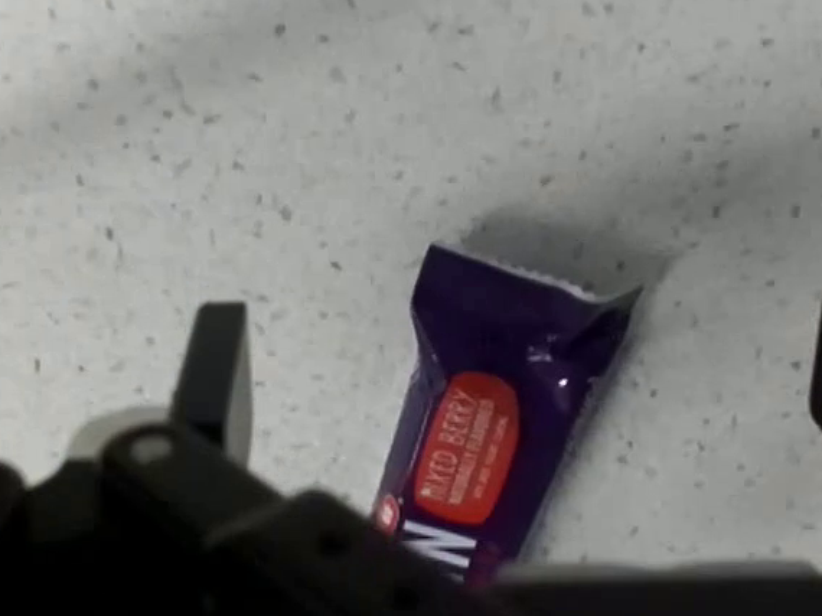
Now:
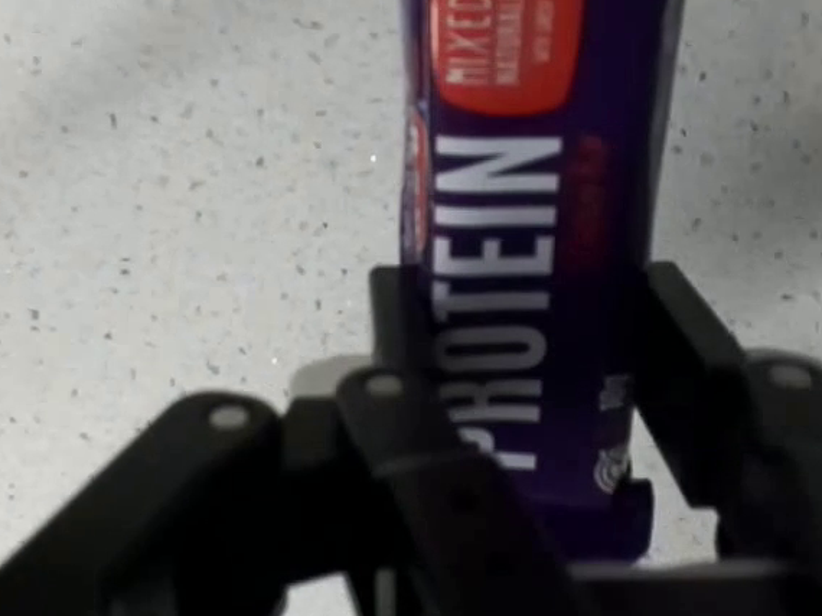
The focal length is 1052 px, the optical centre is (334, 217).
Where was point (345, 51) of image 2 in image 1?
[290, 325]
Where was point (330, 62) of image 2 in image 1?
[274, 334]
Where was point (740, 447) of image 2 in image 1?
on the gripper
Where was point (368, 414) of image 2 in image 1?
on the gripper
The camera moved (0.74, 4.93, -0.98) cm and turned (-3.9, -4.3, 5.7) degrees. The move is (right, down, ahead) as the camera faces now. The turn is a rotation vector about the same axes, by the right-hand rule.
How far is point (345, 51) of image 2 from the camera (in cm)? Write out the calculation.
In image 1: (290, 325)
Lens distortion: small
Without the rotation = (290, 325) rotated by (3.9, 4.3, -5.7) degrees = (376, 253)
Parallax in y = 253 - 51 = 202 px
Pixels from centre = 253 - 217 = 36 px
Depth = (focal length × move down - pixels from centre × move ahead) / parallax = (1052 × 4.93 - 36 × (-0.98)) / 202 = (5186.36 - (-35.28)) / 202 = 5221.64 / 202 = 25.8 cm
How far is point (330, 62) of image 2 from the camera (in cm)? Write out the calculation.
In image 1: (274, 334)
Lens distortion: small
Without the rotation = (274, 334) rotated by (3.9, 4.3, -5.7) degrees = (361, 263)
Parallax in y = 263 - 62 = 201 px
Pixels from centre = 263 - 217 = 46 px
Depth = (focal length × move down - pixels from centre × move ahead) / parallax = (1052 × 4.93 - 46 × (-0.98)) / 201 = (5186.36 - (-45.08)) / 201 = 5231.44 / 201 = 26.0 cm
